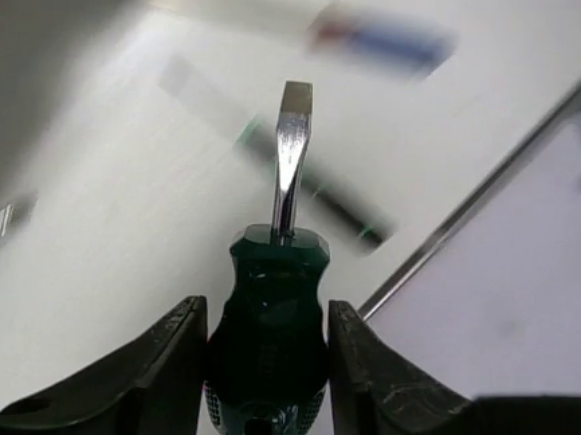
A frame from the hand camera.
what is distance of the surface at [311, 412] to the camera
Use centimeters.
13.6 cm
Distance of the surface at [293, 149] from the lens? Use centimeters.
13.2 cm
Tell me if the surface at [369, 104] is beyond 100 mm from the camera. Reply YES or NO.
YES
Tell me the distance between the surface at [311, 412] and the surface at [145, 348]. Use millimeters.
54 mm
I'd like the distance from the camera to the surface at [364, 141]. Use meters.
0.303 m
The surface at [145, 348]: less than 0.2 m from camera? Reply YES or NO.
YES
